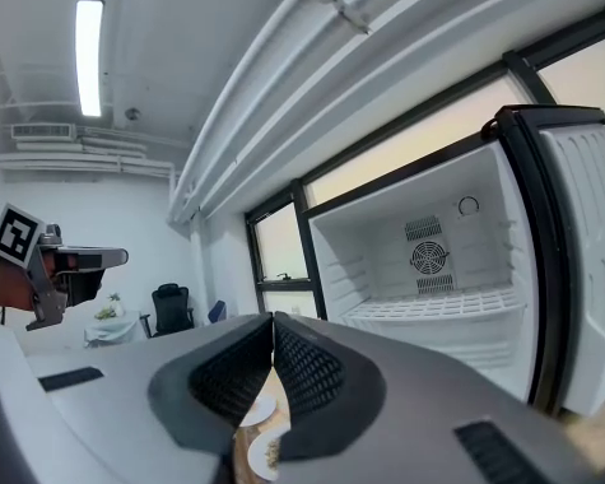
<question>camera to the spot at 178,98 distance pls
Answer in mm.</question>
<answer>~1595 millimeters</answer>
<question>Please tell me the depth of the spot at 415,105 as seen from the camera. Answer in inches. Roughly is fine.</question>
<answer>~34 inches</answer>
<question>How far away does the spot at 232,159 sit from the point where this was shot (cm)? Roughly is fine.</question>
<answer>~139 centimeters</answer>
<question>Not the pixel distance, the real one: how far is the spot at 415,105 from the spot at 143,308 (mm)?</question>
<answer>~3292 millimeters</answer>
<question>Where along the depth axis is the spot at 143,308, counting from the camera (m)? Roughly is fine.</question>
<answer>~1.92 meters</answer>
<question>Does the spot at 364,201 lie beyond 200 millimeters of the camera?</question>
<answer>yes</answer>
